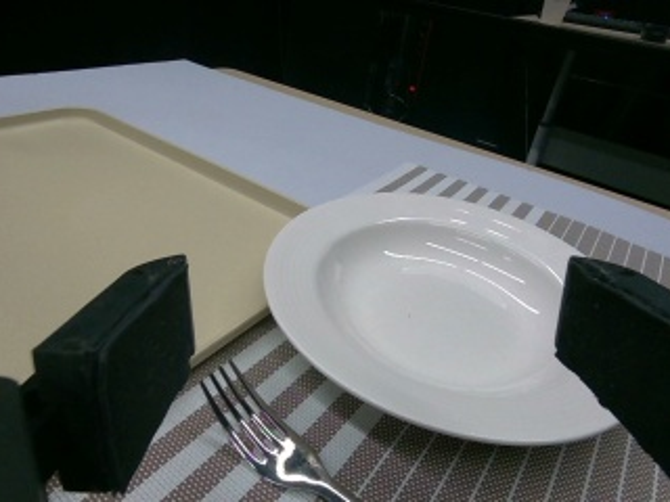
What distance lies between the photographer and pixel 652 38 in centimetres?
112.7

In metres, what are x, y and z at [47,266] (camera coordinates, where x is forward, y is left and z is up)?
(0.277, 0.177, -0.010)

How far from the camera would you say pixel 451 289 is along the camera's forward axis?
0.295 m

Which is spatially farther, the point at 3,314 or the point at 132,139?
the point at 132,139

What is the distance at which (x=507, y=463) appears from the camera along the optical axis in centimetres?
20.2

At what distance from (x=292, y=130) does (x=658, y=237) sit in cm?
39.4

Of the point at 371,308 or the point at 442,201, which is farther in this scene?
the point at 442,201

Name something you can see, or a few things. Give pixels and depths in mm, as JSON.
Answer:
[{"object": "plate", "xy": [438, 304], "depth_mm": 281}]

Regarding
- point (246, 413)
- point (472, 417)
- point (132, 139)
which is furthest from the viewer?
point (132, 139)

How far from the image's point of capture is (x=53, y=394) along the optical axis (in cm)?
6.1

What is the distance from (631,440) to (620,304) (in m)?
0.192

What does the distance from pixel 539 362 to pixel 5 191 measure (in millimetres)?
392

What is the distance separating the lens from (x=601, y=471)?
0.205 m

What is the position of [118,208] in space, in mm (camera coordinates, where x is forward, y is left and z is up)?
(345, 165, 33)

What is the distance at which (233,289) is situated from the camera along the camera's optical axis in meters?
0.280

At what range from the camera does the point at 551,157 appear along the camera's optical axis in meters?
1.691

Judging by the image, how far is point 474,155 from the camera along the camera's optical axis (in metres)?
0.538

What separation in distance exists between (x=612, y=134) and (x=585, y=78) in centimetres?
22.4
